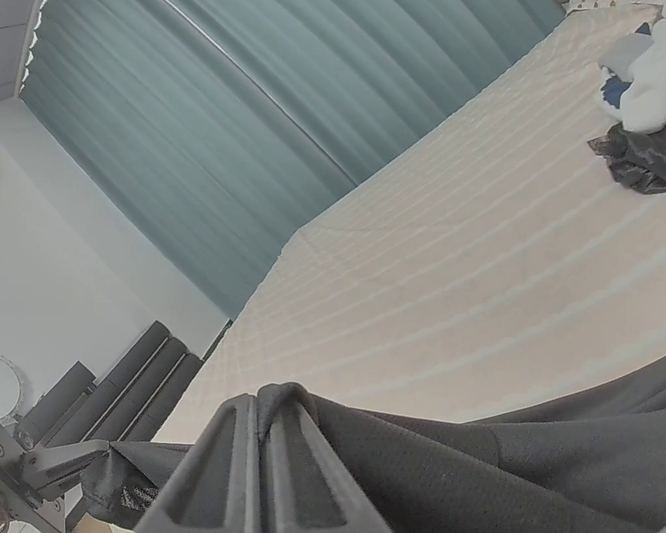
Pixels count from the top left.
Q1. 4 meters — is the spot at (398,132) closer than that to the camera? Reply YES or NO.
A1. YES.

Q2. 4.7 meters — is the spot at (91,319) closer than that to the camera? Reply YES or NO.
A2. YES.

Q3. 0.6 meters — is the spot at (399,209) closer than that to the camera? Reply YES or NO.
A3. NO.

